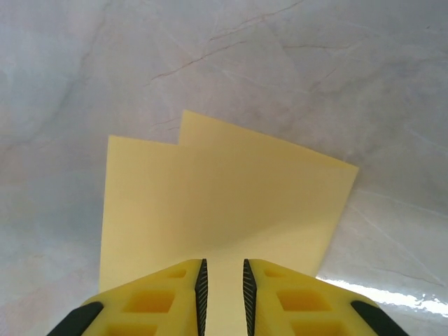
- In the direction the gripper is pointing, how far off is the yellow paper @ (180, 203)?
1. 7.6 centimeters
2. 1.7 centimeters
3. 3.6 centimeters
- 1. 7.6 centimeters
- L/R offset to the yellow paper @ (180, 203) from the tips?
1. 2.6 centimeters to the left
2. 2.6 centimeters to the right
- 1. 2.6 centimeters to the left
